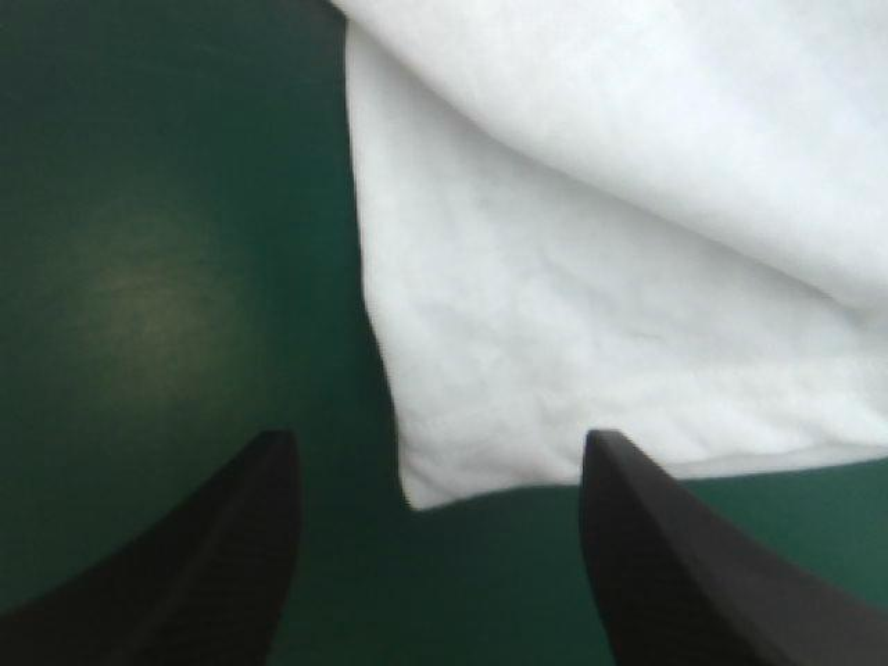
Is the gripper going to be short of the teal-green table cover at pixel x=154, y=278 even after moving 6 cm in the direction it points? no
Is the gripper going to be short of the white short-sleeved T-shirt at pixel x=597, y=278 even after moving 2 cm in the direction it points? yes
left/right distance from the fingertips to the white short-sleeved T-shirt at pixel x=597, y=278 right by 3.1 cm
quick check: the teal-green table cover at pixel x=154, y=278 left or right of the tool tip left
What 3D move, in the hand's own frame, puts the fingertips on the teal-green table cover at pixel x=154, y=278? left by 5.8 cm, up by 2.7 cm, forward by 3.1 cm
